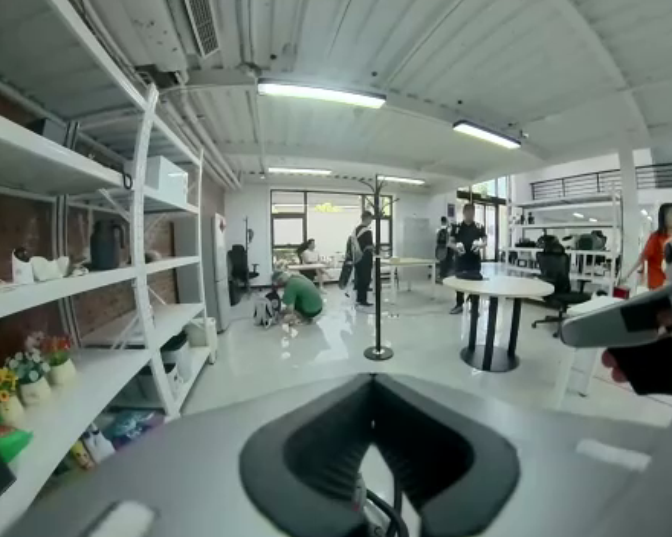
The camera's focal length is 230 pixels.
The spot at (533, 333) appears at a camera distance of 6.8 feet.
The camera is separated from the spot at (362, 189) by 17.8 feet.
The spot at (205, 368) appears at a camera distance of 6.3 feet.
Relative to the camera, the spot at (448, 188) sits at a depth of 15.7 feet.
